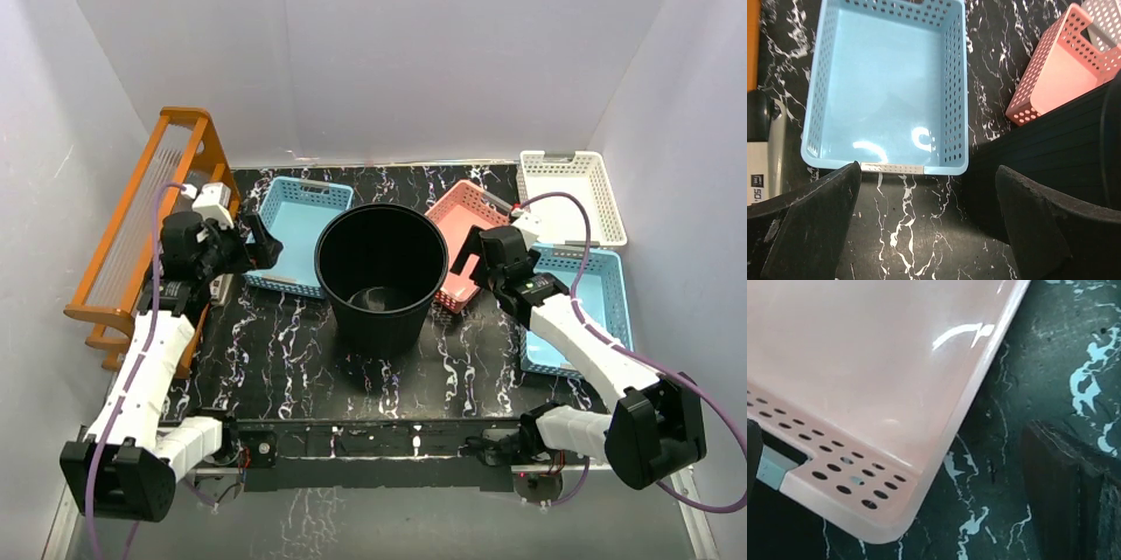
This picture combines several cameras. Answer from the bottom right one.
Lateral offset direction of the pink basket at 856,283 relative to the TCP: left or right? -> left
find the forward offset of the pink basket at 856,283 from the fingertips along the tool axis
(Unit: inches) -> 6.0
